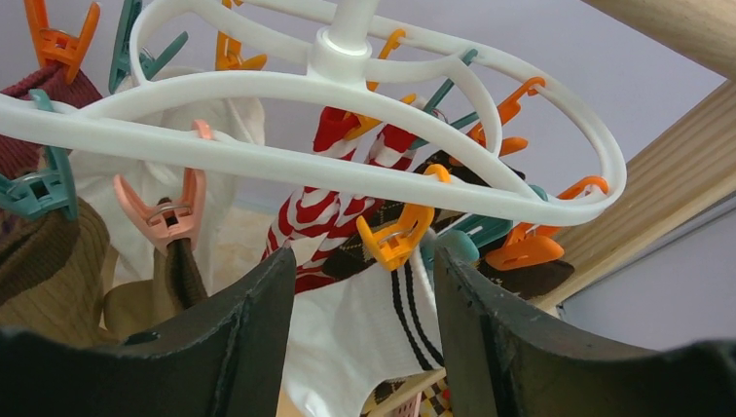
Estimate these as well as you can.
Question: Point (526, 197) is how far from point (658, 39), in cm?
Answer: Around 8.7 cm.

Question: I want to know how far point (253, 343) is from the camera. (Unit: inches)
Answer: Around 3.6 in.

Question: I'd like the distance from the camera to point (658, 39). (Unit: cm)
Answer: Around 17.3 cm.

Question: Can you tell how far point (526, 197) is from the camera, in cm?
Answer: Around 16.9 cm.

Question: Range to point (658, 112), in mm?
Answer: Around 580 mm.

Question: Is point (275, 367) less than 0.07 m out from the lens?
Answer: No.

